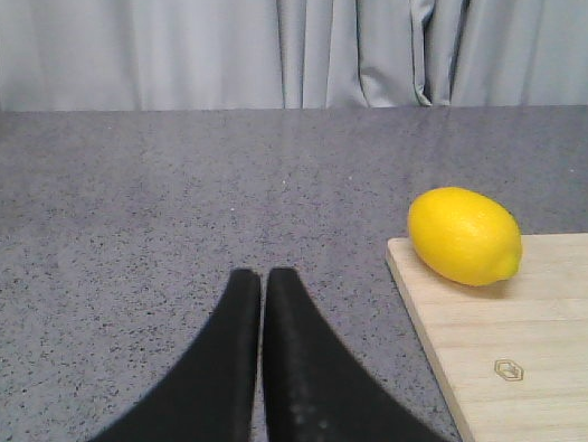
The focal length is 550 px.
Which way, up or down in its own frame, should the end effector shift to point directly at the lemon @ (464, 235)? Down
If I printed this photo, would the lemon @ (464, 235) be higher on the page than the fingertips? Yes
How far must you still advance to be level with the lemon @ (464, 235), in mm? 245 mm
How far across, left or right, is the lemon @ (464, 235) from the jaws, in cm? Right by 14.4 cm
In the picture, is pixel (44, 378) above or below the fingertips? Below
